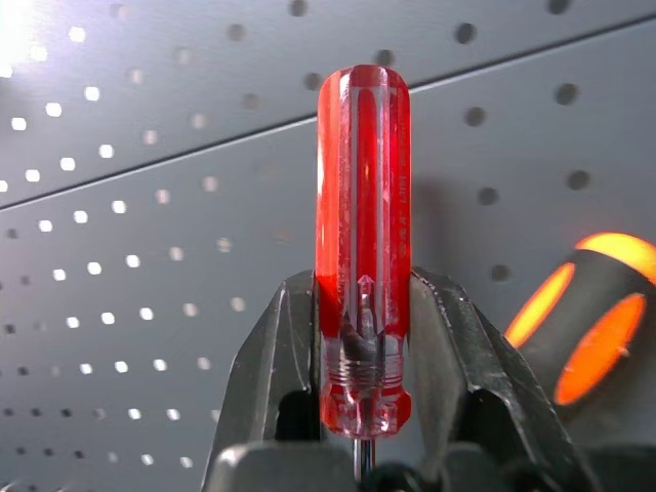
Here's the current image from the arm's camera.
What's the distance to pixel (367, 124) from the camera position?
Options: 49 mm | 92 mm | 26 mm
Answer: 92 mm
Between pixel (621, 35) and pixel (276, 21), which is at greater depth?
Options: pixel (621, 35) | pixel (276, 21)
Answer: pixel (276, 21)
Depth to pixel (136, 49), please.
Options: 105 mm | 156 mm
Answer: 156 mm
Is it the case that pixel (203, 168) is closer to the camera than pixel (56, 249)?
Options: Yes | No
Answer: Yes
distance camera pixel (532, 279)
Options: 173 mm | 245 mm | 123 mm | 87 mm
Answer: 123 mm
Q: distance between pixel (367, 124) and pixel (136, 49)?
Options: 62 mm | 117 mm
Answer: 117 mm
